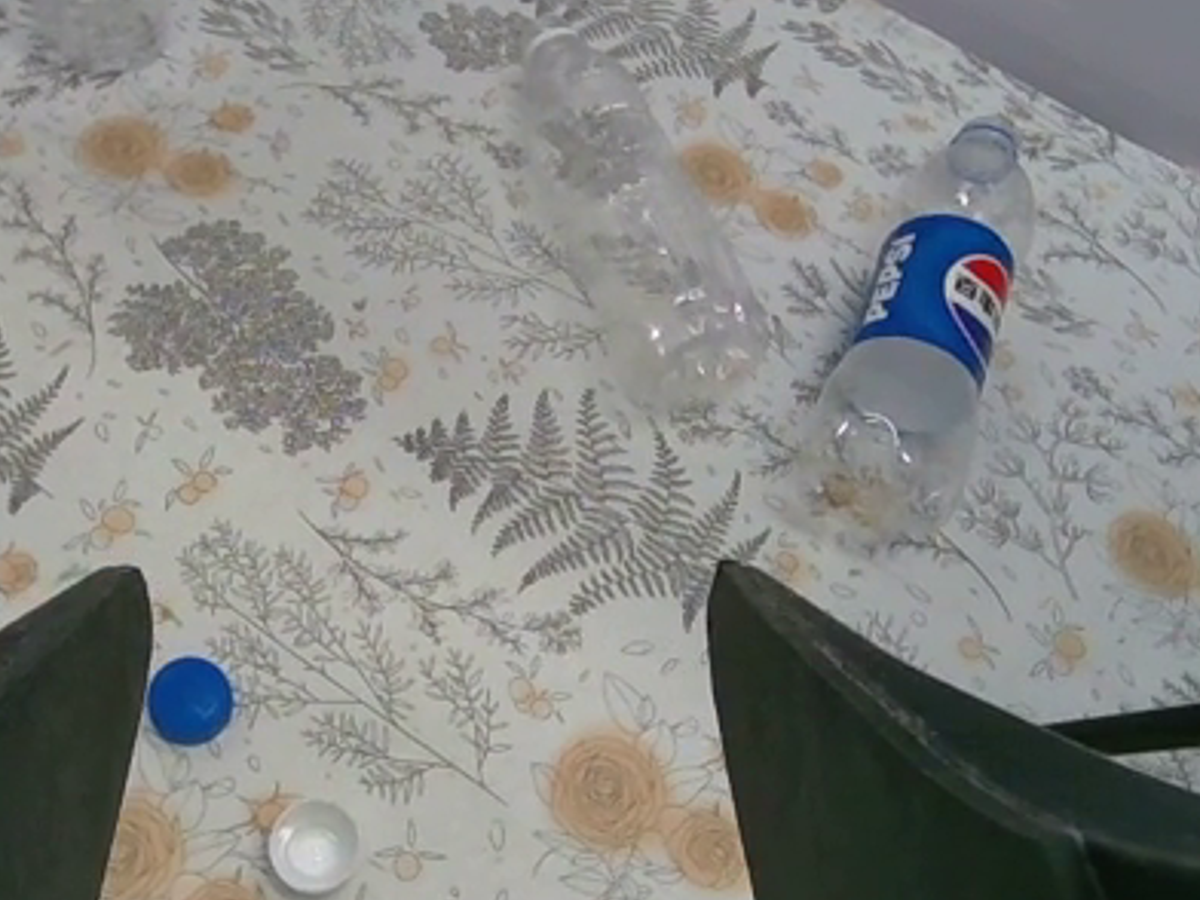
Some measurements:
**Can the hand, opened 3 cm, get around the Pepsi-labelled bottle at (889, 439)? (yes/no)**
No

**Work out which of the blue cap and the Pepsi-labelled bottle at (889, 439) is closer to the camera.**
blue cap

